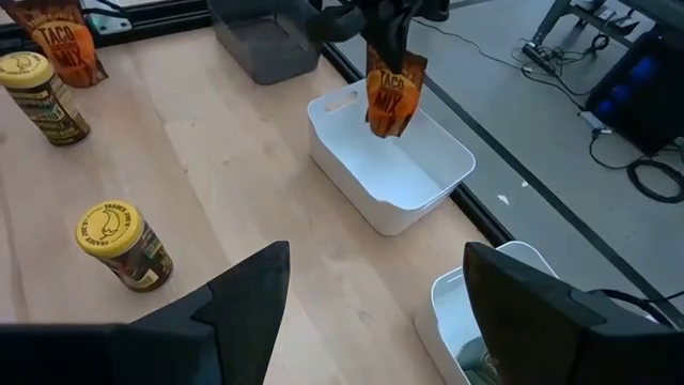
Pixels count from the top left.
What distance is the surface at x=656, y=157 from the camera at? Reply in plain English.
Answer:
From the viewpoint of this photo, the surface at x=656, y=157 is 1874 mm away.
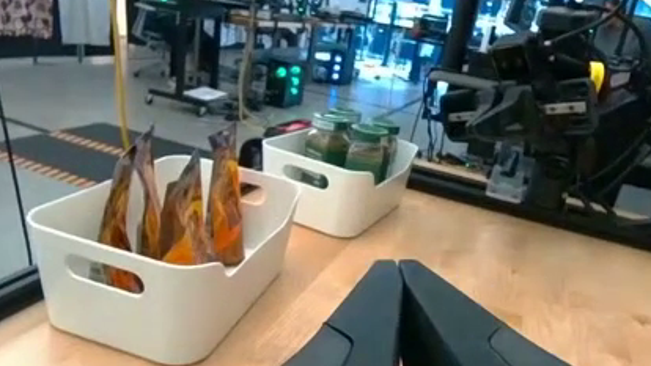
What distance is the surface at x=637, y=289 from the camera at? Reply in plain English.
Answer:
From the viewpoint of this photo, the surface at x=637, y=289 is 540 mm away.
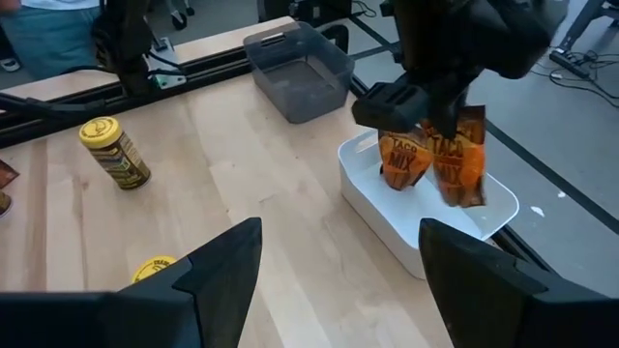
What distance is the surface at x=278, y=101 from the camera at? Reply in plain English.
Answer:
From the viewpoint of this photo, the surface at x=278, y=101 is 551 mm away.
